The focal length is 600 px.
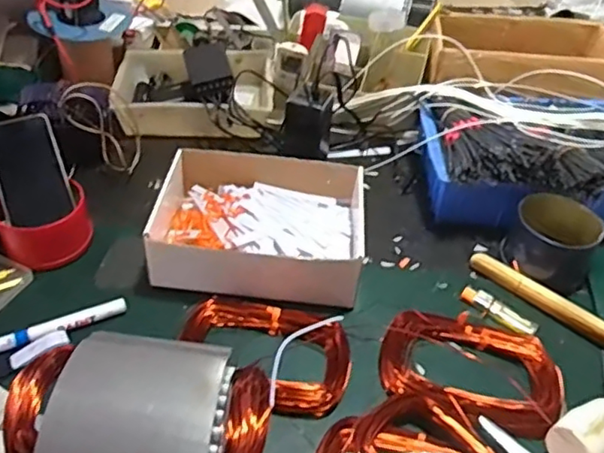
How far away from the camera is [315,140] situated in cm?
81.9

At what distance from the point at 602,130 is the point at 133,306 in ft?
2.079

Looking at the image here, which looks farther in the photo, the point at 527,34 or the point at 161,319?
the point at 527,34

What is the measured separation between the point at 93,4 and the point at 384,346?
2.150 ft

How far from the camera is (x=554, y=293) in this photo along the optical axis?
27.89 inches

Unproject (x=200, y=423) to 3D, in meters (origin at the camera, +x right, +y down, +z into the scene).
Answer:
(-0.062, 0.118, 0.366)

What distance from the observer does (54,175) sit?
724mm

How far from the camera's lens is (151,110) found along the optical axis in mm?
882

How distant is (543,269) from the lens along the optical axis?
2.409 ft

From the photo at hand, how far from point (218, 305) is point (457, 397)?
26.9cm

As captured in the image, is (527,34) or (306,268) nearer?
(306,268)

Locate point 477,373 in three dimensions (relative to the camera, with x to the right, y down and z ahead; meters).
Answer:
(0.184, 0.154, 0.647)

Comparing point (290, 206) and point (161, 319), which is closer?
point (161, 319)

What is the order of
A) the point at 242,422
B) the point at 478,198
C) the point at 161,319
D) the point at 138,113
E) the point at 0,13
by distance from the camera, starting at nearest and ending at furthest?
the point at 242,422 → the point at 161,319 → the point at 478,198 → the point at 138,113 → the point at 0,13

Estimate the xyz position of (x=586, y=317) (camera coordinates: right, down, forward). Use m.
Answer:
(0.318, 0.101, 0.691)

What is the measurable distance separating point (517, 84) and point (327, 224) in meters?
0.373

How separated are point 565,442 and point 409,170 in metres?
0.437

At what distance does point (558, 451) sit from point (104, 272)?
51.1 centimetres

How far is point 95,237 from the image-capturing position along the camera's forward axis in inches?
29.60

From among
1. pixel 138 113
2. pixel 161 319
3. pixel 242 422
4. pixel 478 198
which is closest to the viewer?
pixel 242 422

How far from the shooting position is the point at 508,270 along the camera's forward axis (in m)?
0.716

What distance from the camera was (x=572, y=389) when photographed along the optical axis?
0.632 m

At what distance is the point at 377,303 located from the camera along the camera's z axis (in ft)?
2.328
